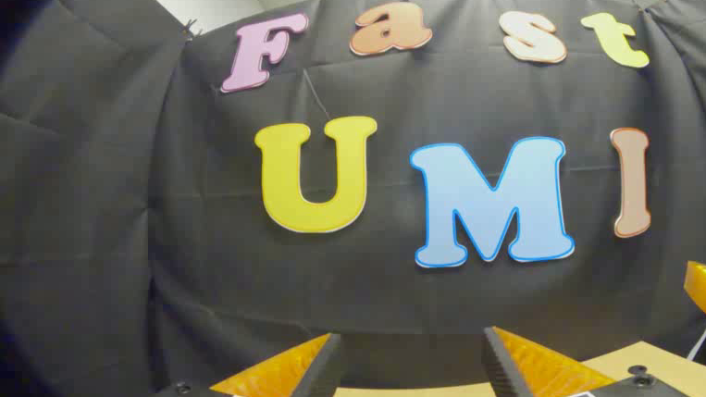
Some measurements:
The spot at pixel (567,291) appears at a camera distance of 59.1 cm.
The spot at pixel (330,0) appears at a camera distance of 79.5 cm.
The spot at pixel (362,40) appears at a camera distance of 75.8 cm.
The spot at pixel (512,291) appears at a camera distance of 63.4 cm.
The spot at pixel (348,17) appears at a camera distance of 77.6 cm.
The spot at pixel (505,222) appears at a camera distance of 65.1 cm.
